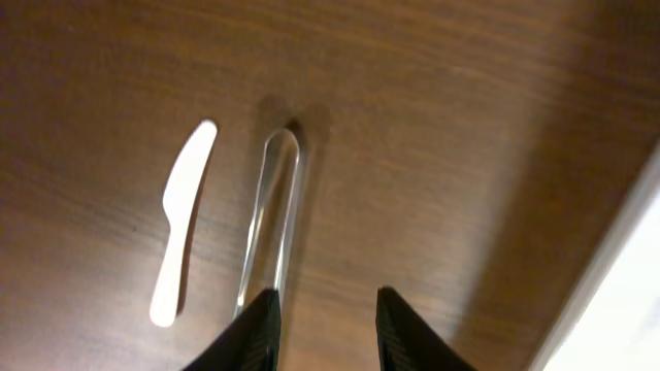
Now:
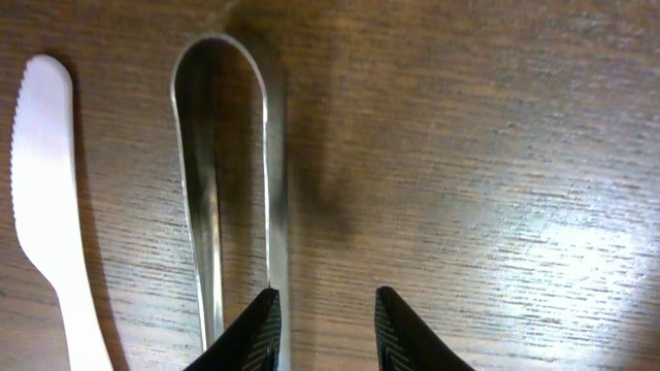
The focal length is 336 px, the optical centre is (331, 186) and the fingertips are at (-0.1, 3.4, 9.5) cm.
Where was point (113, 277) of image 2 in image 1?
[199, 227]
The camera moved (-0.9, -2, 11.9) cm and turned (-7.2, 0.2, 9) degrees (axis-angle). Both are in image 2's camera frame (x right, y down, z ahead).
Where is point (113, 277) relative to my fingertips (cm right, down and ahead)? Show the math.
In image 1: (199, 227)
Lens distortion: small
With the camera's turn undone = (199, 227) rotated by (7.2, -0.2, -9) degrees = (204, 205)
Disparity in x = 204 − 113 = 91 px
Pixels from centre = 204 − 331 = -127 px
Depth = (focal length × move right − pixels from centre × move ahead) ÷ disparity = (336 × (-0.9) − (-127) × 11.9) ÷ 91 = (-302.4 − (-1511.3)) ÷ 91 = 1208.9 ÷ 91 = 13.3 cm
Right of the camera = (x − centre x) × depth ÷ focal length = (113 − 331) × 13.3 ÷ 336 = -8.6 cm
Down from the camera = (y − centre y) × depth ÷ focal length = (277 − 186) × 13.3 ÷ 336 = 3.6 cm
From the fingertips = (right, down, depth) − fingertips = (-8.6, 3.6, 13.3) − (-0.1, 3.4, 9.5) = (-8.5, 0.2, 3.8) cm
Between the fingers? no
